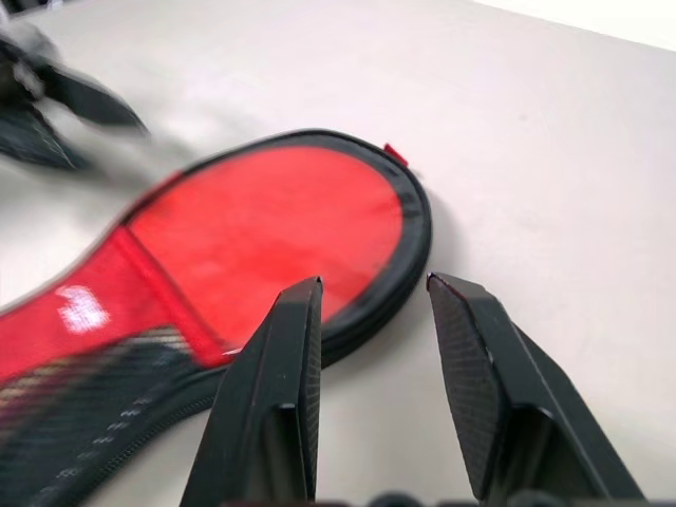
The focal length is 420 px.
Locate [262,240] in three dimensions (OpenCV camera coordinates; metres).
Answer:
(-0.039, -0.007, 0.234)

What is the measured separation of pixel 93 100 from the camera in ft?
0.86

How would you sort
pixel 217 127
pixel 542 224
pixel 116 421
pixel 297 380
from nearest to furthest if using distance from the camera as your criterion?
pixel 297 380 < pixel 116 421 < pixel 542 224 < pixel 217 127

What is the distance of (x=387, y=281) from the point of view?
0.20 metres

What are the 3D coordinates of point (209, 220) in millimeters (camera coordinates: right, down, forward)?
(-73, -20, 249)

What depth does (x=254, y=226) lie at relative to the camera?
0.24 m

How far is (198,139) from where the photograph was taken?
1.086 feet

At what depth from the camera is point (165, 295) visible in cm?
21.6

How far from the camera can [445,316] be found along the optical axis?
0.291ft

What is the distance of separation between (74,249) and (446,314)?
267 millimetres

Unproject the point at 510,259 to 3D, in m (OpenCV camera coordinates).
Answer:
(0.099, 0.003, 0.231)

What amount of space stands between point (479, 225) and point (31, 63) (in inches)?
11.65

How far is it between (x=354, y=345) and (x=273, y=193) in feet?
0.36

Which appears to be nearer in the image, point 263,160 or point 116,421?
point 116,421

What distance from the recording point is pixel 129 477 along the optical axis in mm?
184

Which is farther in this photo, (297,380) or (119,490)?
(119,490)

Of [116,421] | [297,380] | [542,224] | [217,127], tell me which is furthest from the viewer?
[217,127]

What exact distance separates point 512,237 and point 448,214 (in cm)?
3.9

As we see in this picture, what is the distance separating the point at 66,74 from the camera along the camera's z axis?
0.26m

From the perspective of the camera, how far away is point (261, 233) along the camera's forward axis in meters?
0.24

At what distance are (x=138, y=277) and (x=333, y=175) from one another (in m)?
0.13

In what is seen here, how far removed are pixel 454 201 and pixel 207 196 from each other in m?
0.16

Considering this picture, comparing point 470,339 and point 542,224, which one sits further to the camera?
point 542,224
